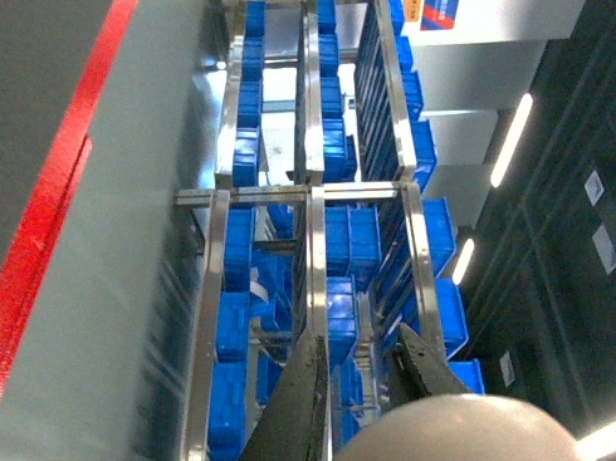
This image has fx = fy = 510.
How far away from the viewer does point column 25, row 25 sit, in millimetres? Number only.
278
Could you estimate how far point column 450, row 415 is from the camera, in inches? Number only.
3.0
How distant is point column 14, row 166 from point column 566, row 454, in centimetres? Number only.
28.1
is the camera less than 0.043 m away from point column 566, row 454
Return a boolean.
False
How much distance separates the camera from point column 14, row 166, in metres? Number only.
0.265
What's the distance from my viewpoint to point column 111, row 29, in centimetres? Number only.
39.6
